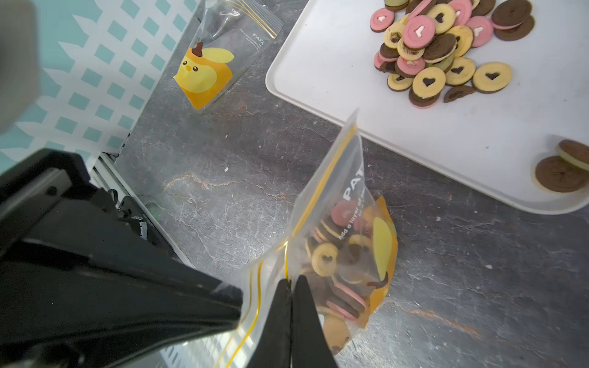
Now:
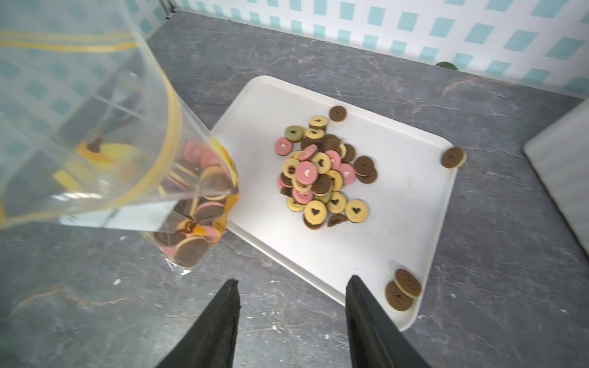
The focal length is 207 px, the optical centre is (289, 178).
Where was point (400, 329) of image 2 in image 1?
[558, 216]
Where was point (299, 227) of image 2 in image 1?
[402, 107]
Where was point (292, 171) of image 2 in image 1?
[396, 38]
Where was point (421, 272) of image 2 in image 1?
out of view
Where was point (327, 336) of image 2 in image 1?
[438, 218]
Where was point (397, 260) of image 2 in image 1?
[562, 134]
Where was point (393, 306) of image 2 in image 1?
[548, 186]
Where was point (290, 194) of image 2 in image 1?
[393, 68]
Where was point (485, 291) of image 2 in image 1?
out of view
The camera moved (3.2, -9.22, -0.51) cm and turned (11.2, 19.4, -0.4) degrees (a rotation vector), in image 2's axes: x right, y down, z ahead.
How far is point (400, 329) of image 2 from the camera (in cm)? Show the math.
Same point in image 1: (558, 216)
Lens distortion: small, but non-square pixels can throw off triangulation
Depth by eye ≈ 24.1 cm
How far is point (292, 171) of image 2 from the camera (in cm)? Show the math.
Same point in image 1: (396, 38)
Lens distortion: small, but non-square pixels can throw off triangulation
Depth by eye ≈ 30.9 cm
